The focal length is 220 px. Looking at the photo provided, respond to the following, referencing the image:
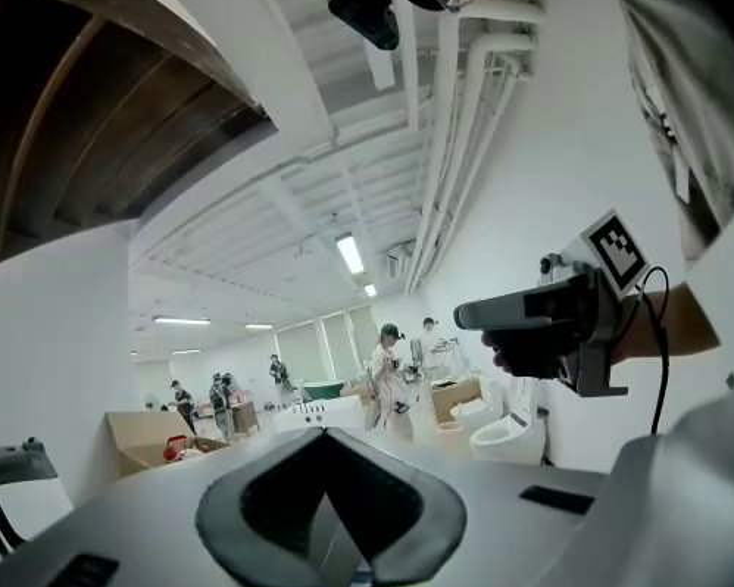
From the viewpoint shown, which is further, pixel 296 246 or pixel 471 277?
pixel 471 277

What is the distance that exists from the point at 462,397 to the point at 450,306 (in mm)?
1667

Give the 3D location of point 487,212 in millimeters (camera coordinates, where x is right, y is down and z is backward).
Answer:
(1110, -748, -1951)

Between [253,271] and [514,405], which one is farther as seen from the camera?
[253,271]

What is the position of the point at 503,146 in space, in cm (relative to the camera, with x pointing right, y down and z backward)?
(99.0, -104.6, -138.0)

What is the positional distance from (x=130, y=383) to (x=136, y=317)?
113.86 inches

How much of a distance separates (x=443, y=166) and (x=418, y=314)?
402.4 centimetres

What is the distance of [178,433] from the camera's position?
3.014ft

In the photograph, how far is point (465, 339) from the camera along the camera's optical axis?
11.769 feet

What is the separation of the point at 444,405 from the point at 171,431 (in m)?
2.951

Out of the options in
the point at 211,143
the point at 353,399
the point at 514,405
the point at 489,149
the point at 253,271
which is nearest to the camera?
the point at 211,143

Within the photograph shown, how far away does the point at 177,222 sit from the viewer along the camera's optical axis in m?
1.227

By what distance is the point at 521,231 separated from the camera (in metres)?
1.544

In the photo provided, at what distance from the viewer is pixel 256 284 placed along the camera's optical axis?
11.387ft

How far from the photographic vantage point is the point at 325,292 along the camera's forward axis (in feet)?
15.904

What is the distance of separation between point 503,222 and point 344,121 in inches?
56.13

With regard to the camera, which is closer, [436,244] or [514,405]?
[514,405]

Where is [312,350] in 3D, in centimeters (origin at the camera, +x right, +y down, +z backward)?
(-132.2, 141.1, -520.4)

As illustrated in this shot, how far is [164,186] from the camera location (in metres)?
1.060

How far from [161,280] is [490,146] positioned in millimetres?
3346

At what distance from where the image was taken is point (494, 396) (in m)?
2.310

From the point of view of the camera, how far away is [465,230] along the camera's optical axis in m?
2.539

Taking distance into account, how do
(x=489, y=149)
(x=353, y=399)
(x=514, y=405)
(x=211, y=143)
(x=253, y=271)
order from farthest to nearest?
(x=353, y=399)
(x=253, y=271)
(x=514, y=405)
(x=489, y=149)
(x=211, y=143)
